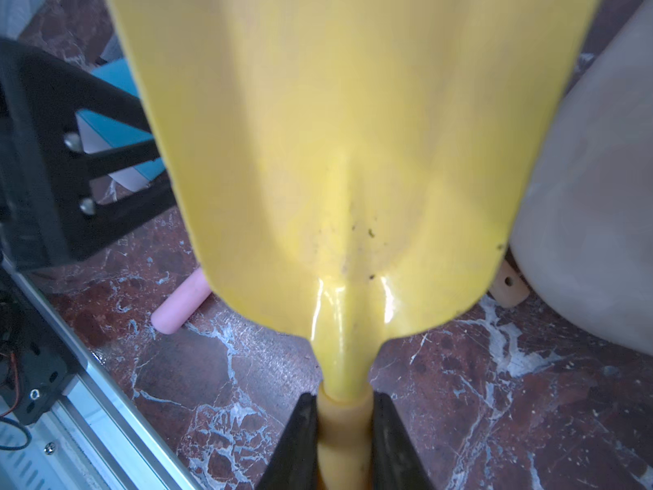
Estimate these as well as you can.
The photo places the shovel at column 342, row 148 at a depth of 5.2 cm.
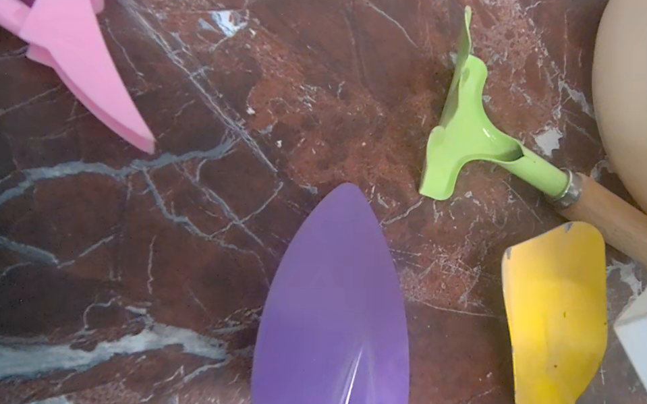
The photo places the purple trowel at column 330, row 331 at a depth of 15.5 cm.
